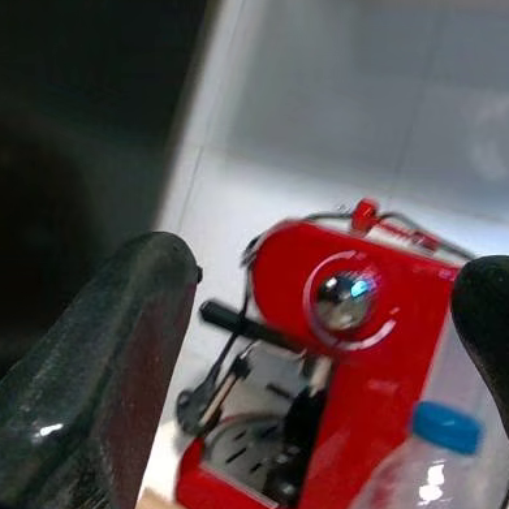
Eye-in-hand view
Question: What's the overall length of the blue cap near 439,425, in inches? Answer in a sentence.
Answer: In the real world, the longest dimension of the blue cap near 439,425 is about 1.1 inches.

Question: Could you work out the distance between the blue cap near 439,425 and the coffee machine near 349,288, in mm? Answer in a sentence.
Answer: Measured in 3D, the distance from the blue cap near 439,425 to the coffee machine near 349,288 is 175 millimeters.

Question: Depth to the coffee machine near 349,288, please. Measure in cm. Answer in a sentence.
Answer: The camera is separated from the coffee machine near 349,288 by 39.6 centimeters.

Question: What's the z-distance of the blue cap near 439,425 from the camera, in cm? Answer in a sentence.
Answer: In this image, the depth of the blue cap near 439,425 is roughly 22.6 centimeters.

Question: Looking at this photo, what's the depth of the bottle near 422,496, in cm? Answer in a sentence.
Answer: The estimated depth of the bottle near 422,496 from the camera is 21.8 centimeters.

